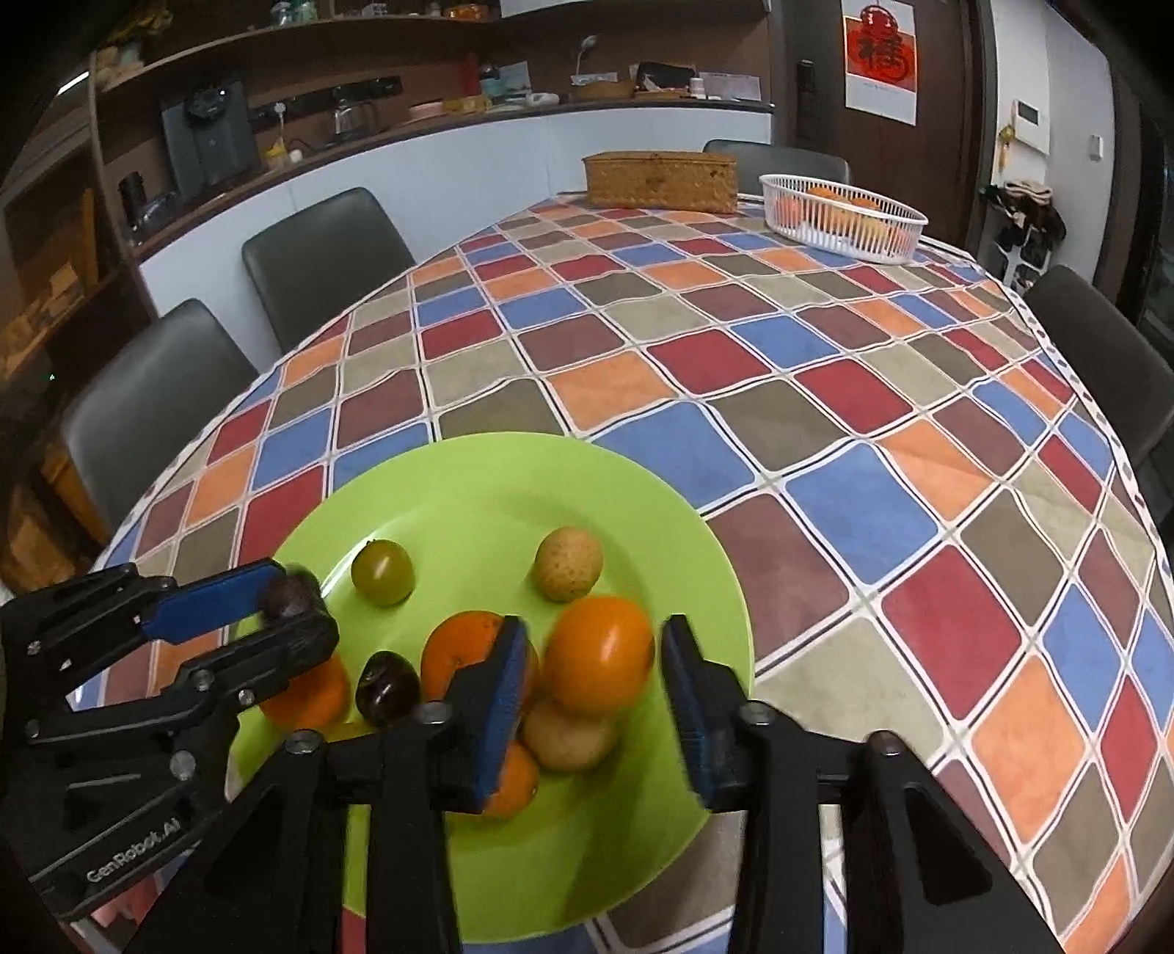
The orange seen at (601, 647) stays put; if you carried the white basket seen at (886, 233) there, would you move it right or left across the image?
Answer:
left
In the photo, is the green plate seen at (475, 505) right or left of the white basket seen at (886, 233)?
Answer:
left
Benchmarked against the white basket seen at (886, 233), is the orange seen at (601, 647) farther or closer from the viewer's standpoint?
Answer:
closer
From the camera's viewpoint, does the wicker box seen at (621, 180) sit closer or farther than the orange seen at (601, 647)?
Answer:
farther
The wicker box seen at (621, 180) doesn't move, so does the green plate seen at (475, 505) have to travel farther from the camera or closer to the camera to get to it?
Answer:
farther
Could you check if the white basket seen at (886, 233) is to the left or right of the wicker box seen at (621, 180) in this image?
Answer:
right
